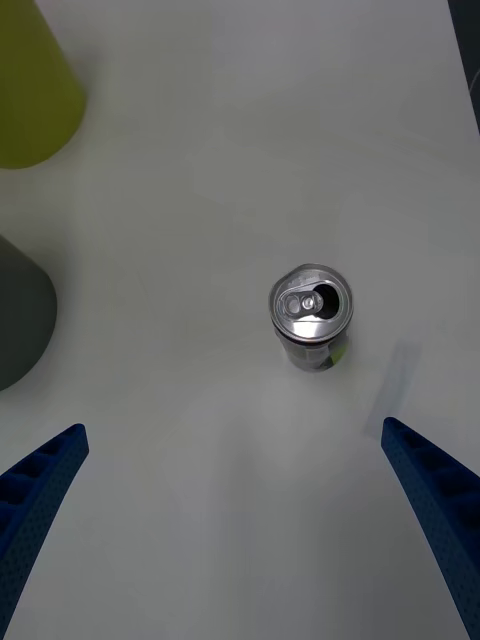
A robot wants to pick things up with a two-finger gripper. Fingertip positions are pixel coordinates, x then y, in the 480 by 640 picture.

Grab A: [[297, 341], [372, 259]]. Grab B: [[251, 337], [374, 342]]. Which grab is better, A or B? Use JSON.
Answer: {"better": "B", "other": "finger_hits_object"}

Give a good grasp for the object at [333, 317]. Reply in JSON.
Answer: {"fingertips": [[259, 323], [366, 310]]}

